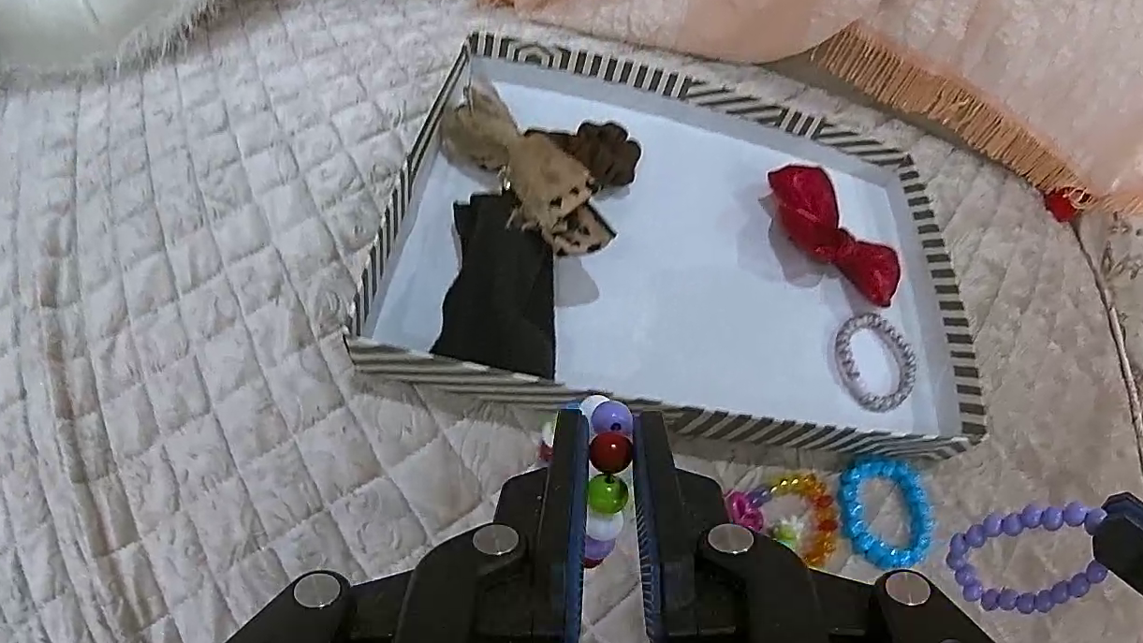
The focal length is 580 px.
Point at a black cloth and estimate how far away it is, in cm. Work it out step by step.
Location: (501, 299)
Edge pixels: (492, 366), (515, 221)
Size in pixels = sqrt((515 - 492)^2 + (366 - 221)^2) = 147 px
True size ≈ 6.4 cm
Distance from the camera = focal length * true size / size in pixels = 580 * 6.4 / 147 = 25.3 cm
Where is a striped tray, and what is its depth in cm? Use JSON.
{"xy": [704, 320], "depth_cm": 30.0}
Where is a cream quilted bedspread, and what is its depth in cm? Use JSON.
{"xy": [122, 422], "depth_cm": 19.6}
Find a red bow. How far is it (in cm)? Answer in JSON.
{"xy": [802, 189], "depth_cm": 33.9}
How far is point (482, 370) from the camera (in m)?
0.22
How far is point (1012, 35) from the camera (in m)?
0.38
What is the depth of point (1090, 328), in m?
0.41
